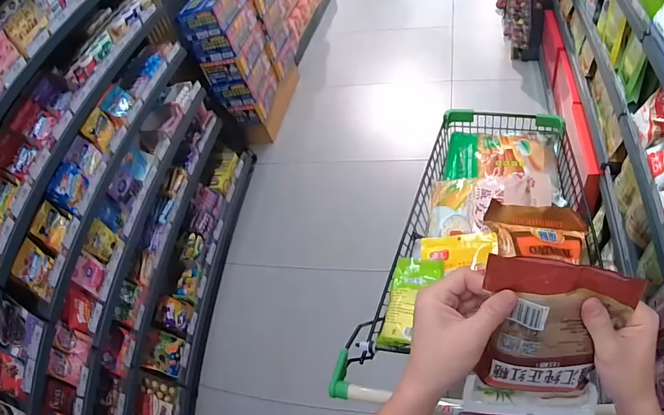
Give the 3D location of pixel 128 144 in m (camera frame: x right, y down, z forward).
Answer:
(-0.785, -0.206, 1.454)

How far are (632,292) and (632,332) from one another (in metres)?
0.04

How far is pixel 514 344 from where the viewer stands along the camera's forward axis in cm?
34.9

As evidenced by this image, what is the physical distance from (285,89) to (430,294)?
2285mm

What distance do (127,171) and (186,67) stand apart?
2.289 feet

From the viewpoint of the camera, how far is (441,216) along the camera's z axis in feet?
3.24

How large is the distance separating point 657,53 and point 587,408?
0.86 meters

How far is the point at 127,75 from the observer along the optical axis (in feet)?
4.91

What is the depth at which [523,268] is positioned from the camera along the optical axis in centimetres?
33.0

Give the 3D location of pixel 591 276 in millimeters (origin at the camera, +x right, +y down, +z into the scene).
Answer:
(212, 64, 303)

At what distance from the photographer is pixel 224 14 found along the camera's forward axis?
173.0cm

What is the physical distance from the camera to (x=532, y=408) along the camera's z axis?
0.39 metres

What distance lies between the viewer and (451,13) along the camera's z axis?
2.78m

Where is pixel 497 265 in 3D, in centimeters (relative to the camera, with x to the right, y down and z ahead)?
(14.1, 5.2, 34.3)

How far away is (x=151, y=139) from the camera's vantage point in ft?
5.47

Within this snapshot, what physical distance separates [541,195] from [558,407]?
2.189ft

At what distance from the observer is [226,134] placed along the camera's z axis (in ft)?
6.99
